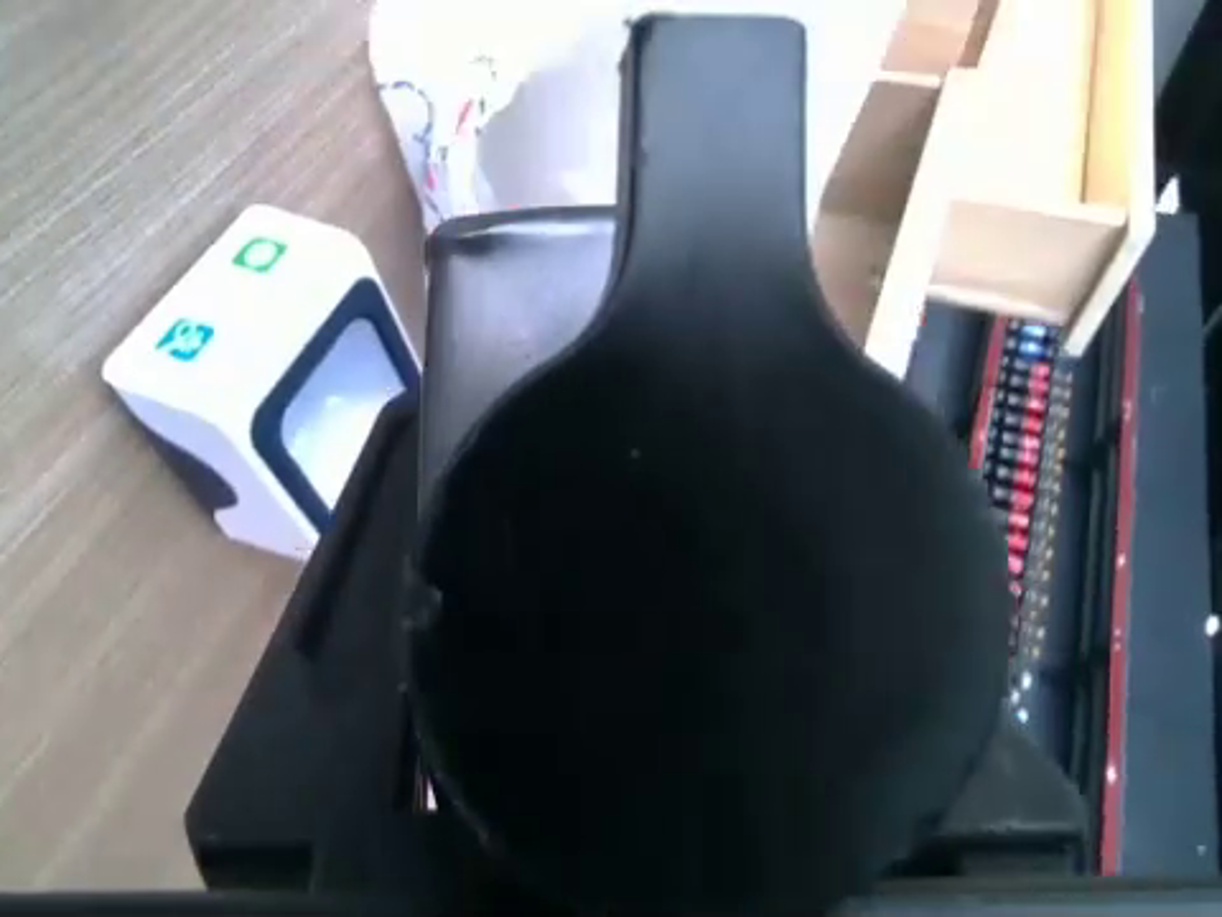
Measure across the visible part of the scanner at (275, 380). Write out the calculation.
Actual size ≈ 9.7 cm
Endpoints: (200, 462), (375, 273)
Size in the image = √((375 - 200)² + (462 - 273)²) = 258 px
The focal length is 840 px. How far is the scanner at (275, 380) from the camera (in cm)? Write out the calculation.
Distance from the camera = focal length · actual size / size in the image = 840 · 9.7 / 258 = 31.6 cm
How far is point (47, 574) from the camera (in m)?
0.300
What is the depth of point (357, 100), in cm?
37.7
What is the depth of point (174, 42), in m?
0.281
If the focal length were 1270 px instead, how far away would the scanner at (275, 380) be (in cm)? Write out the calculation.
Distance from the camera = focal length · actual size / size in the image = 1270 · 9.7 / 258 = 47.7 cm
